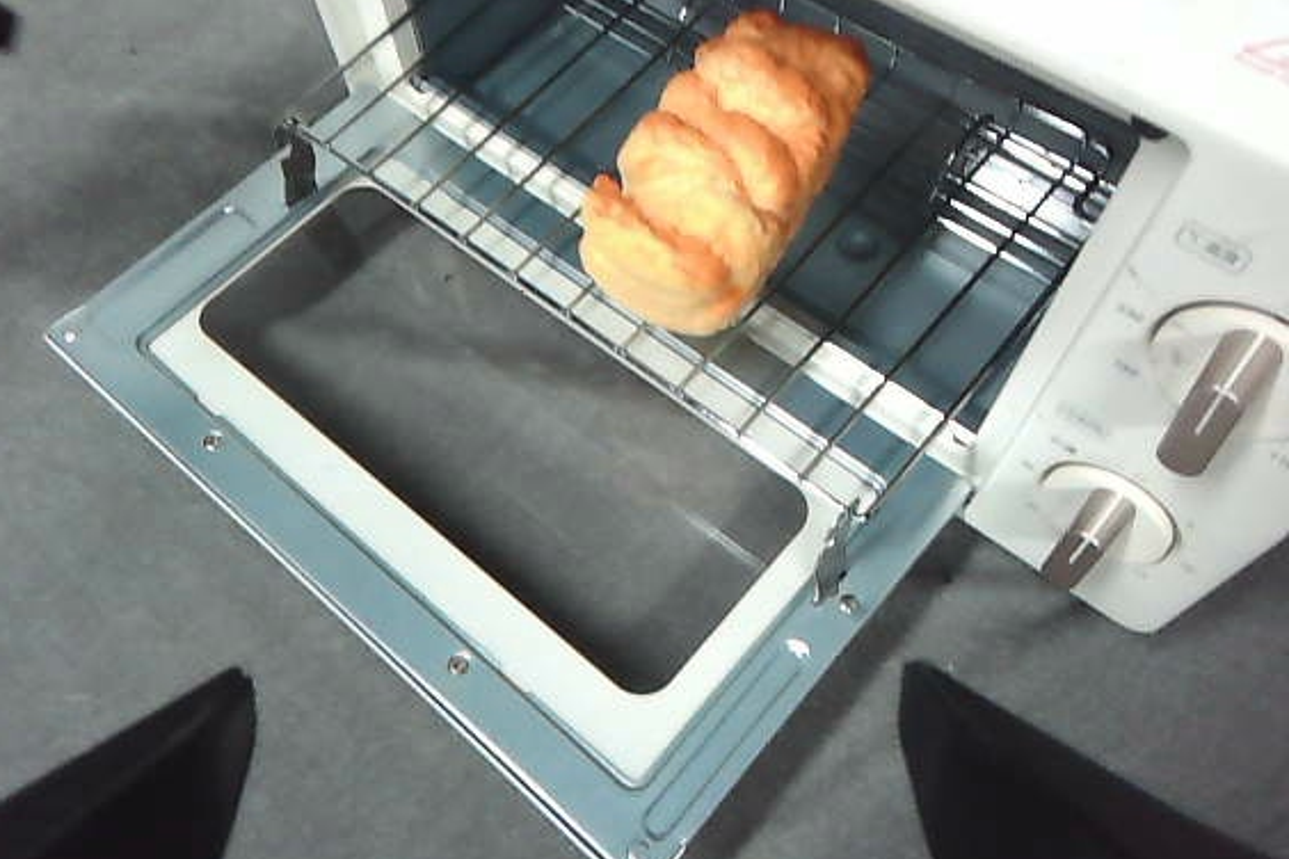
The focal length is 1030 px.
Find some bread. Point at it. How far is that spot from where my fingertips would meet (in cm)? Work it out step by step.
Where the fingertips would meet: pixel (584, 698), depth ≈ 12.3 cm
Bread: pixel (727, 163), depth ≈ 30.7 cm
Ahead = object depth - fingertip depth = 30.7 - 12.3 = 18.4 cm
Right of the fingertips ≈ 4.4 cm
Down from the fingertips ≈ -11.5 cm
Distance = √(ahead² + right² + down²) = √(18.4² + 4.4² + (-11.5)²) = 22.1 cm
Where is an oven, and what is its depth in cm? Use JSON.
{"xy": [611, 533], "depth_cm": 38.0}
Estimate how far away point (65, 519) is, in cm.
39.7
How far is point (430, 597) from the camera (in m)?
0.358
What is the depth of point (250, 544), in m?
0.387
